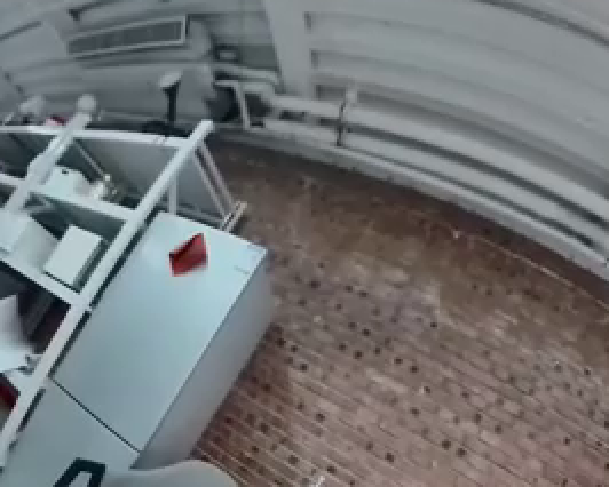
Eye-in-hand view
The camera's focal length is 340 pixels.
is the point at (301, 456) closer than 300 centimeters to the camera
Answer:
yes
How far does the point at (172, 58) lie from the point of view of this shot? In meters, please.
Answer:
around 2.221 meters
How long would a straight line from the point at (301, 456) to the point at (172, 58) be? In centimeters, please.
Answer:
around 251.3 centimeters
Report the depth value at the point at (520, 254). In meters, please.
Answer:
around 1.932 meters
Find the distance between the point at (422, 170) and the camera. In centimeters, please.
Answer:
around 199.0 centimeters
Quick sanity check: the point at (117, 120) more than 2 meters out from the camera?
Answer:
yes
